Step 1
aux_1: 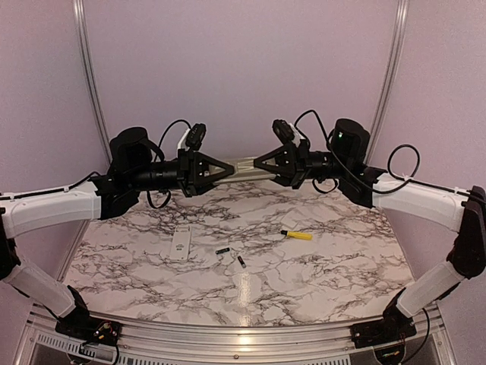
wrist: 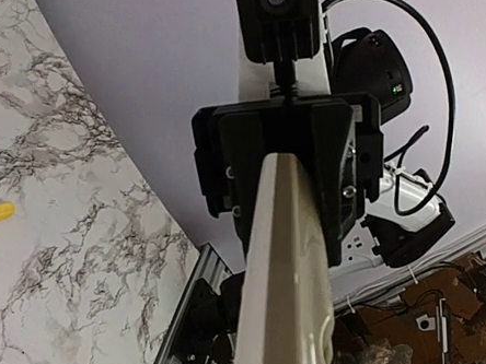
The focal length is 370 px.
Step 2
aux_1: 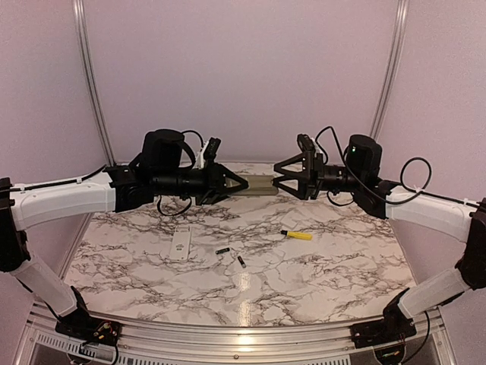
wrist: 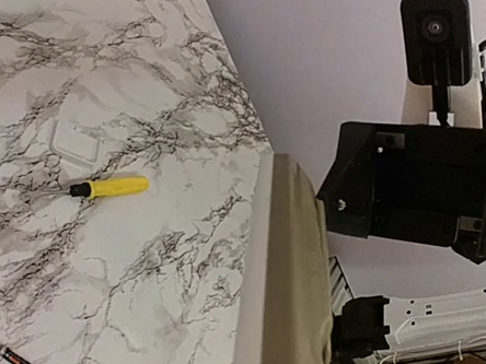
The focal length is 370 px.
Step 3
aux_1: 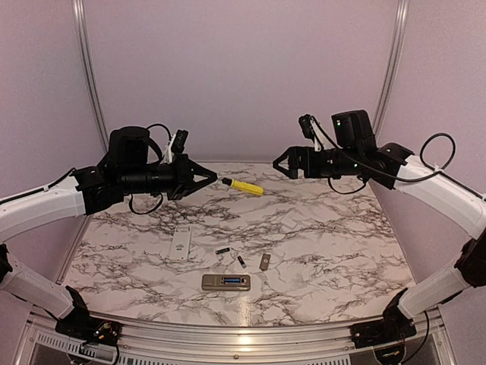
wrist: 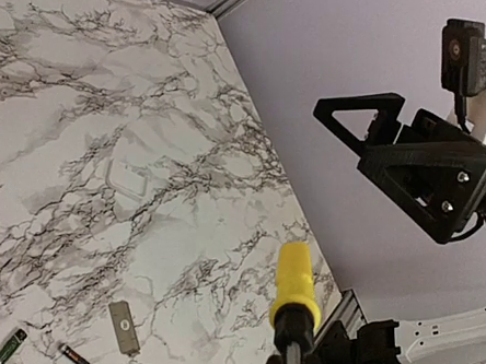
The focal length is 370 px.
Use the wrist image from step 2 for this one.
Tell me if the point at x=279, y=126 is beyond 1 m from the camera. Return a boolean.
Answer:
False
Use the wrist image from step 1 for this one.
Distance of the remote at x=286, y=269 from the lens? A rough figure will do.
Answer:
Roughly 0.08 m.
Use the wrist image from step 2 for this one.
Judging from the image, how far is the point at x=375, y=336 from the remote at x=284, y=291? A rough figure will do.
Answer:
Roughly 0.47 m.
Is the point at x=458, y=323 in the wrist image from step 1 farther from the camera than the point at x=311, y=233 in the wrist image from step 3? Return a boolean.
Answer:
True
